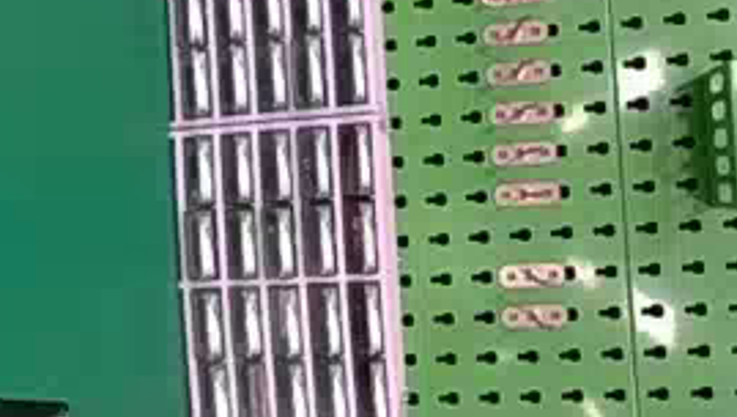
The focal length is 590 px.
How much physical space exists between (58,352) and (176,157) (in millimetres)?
255

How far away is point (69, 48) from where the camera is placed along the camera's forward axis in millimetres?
461

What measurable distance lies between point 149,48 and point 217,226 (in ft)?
0.64

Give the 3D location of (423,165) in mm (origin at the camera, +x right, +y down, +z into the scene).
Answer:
(68, -54, 747)

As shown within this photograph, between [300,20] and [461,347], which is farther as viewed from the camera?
[461,347]

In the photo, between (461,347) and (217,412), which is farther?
(461,347)

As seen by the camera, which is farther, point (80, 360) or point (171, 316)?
point (171, 316)

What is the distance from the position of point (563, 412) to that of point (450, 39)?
0.48 m

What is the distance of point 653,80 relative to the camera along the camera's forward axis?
71.1 centimetres

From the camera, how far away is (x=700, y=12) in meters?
0.70

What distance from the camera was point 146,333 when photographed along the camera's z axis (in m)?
0.56

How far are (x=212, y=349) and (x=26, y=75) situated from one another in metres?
0.33

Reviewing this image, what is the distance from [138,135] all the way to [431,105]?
35.6cm

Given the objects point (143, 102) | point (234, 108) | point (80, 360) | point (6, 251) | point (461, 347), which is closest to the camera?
point (6, 251)

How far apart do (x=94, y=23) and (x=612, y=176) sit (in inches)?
23.14

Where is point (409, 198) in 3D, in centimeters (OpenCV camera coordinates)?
(5.1, -1.3, 75.0)

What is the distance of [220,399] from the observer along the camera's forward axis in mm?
628

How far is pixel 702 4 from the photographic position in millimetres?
701

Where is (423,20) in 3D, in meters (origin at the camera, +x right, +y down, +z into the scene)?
(0.068, -0.238, 0.742)

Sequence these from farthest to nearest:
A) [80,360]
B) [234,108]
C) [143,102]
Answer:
[234,108] → [143,102] → [80,360]

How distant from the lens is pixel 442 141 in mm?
743

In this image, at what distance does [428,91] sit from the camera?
74.3 centimetres

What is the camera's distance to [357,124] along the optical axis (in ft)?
1.97
